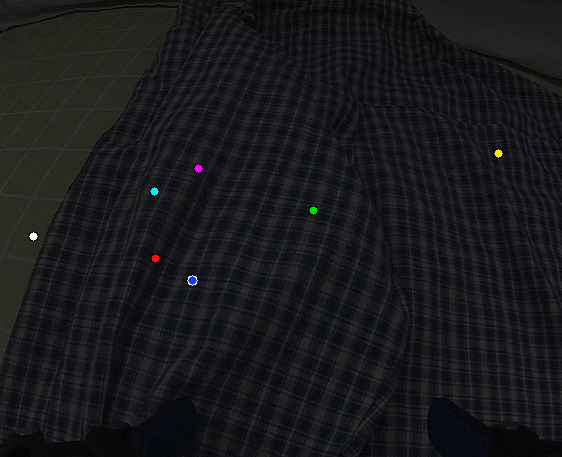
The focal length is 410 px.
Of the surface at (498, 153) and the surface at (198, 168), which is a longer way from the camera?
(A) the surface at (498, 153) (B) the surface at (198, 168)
(A)
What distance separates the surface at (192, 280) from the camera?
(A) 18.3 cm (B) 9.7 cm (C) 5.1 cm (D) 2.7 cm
(A)
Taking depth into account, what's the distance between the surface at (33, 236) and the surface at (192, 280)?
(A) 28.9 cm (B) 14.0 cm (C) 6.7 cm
(B)
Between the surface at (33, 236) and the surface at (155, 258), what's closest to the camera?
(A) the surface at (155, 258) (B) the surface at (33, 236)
(A)
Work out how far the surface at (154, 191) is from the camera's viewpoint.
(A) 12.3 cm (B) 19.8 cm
(B)
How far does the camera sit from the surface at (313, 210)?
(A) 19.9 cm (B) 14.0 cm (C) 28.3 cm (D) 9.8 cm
(A)
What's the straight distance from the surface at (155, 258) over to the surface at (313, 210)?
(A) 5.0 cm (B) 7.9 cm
(B)
